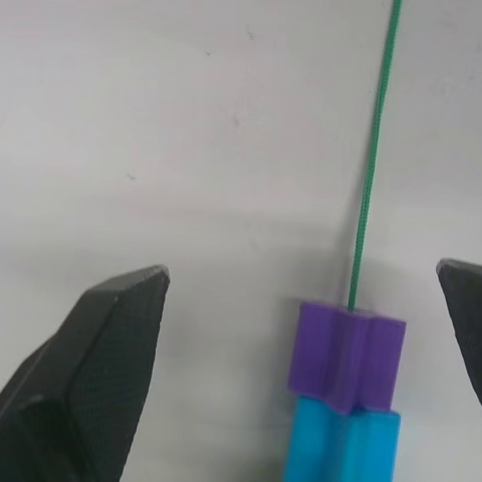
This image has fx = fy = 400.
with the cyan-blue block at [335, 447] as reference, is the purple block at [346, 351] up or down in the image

Up.

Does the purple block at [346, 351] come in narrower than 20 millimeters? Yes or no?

No.

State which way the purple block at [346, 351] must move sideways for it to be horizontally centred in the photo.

Left.

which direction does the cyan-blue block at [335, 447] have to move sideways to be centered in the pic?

Left.

